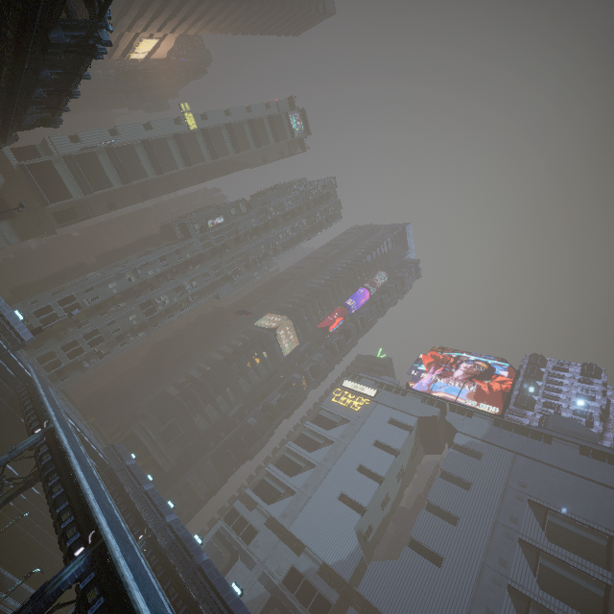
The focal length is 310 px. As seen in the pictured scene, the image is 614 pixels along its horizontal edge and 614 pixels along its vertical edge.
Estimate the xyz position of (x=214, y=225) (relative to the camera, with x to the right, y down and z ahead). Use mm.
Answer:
(-18490, -16190, 61312)

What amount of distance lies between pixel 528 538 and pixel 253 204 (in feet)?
246

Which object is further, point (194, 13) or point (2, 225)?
point (194, 13)

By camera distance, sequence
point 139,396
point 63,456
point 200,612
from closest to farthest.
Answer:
point 63,456 → point 200,612 → point 139,396

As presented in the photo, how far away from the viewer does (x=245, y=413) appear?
68312 millimetres

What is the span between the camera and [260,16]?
67375 millimetres

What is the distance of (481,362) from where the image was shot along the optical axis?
70125 millimetres

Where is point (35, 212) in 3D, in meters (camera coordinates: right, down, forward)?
(-40.73, -14.15, 45.97)

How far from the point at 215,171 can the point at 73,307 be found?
37599 mm

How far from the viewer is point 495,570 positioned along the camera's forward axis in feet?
128

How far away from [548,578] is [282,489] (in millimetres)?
39538

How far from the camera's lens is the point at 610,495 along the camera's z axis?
4253 centimetres

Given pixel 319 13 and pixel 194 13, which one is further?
pixel 319 13

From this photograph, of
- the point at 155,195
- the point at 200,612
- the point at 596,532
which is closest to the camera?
the point at 200,612

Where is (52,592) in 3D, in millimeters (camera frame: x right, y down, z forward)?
(-10216, 11447, 12312)

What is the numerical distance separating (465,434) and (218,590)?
159ft

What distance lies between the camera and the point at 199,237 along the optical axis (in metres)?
57.9

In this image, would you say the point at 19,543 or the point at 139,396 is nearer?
the point at 19,543

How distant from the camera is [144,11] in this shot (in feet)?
170

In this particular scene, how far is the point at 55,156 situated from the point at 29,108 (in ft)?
96.6

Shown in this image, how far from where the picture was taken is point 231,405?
225 feet

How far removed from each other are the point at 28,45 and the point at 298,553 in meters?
63.9

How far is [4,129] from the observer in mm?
23703
